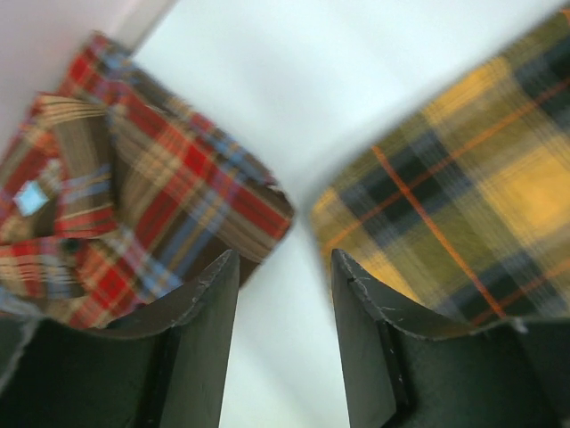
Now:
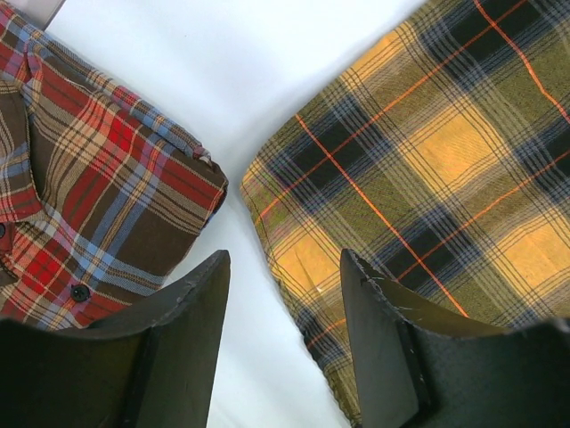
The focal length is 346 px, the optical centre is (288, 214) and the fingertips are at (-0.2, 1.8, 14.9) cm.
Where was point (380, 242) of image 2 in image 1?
[454, 285]
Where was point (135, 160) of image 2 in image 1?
[207, 185]
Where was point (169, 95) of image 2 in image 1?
[243, 123]
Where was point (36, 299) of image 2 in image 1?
[100, 314]
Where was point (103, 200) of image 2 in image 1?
[174, 223]
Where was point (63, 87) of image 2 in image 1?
[145, 113]
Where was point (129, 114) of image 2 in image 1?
[205, 141]
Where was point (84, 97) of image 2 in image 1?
[164, 123]
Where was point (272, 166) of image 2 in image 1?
[343, 197]
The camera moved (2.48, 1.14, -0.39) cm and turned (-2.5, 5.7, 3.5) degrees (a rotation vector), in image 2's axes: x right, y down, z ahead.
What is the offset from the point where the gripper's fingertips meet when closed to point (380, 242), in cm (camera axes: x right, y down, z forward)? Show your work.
Same point in image 1: (454, 285)
Lens distortion: small
Corrected for the turn = (454, 285) rotated by (2.5, -5.7, -3.5) degrees = (416, 258)
Disparity in x = 416 − 380 = 36 px
Pixels from centre = 416 − 288 = 128 px
Depth = (focal length × move right − pixels from centre × move ahead) / disparity = (346 × 2.48 − 128 × (-0.39)) / 36 = (858.08 − (-49.92)) / 36 = 908 / 36 = 25.2 cm
Right of the camera = (x − centre x) × depth / focal length = (380 − 288) × 25.2 / 346 = 6.7 cm
Down from the camera = (y − centre y) × depth / focal length = (242 − 214) × 25.2 / 346 = 2.0 cm
Offset = (right, down, depth) − fingertips = (6.7, 2.0, 25.2) − (-0.2, 1.8, 14.9) = (6.9, 0.2, 10.3) cm
Is that point where the fingertips would close? no
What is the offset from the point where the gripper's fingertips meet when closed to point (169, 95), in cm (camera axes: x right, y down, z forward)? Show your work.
Same point in image 1: (243, 123)
Lens distortion: small
Corrected for the turn = (243, 123) rotated by (2.5, -5.7, -3.5) degrees = (200, 109)
Disparity in x = 200 − 169 = 31 px
Pixels from centre = 200 − 288 = -88 px
Depth = (focal length × move right − pixels from centre × move ahead) / disparity = (346 × 2.48 − (-88) × (-0.39)) / 31 = (858.08 − 34.32) / 31 = 823.76 / 31 = 26.6 cm
Right of the camera = (x − centre x) × depth / focal length = (169 − 288) × 26.6 / 346 = -9.1 cm
Down from the camera = (y − centre y) × depth / focal length = (95 − 214) × 26.6 / 346 = -9.1 cm
Offset = (right, down, depth) − fingertips = (-9.1, -9.1, 26.6) − (-0.2, 1.8, 14.9) = (-8.9, -10.9, 11.7) cm
Is that point where the fingertips would close? no
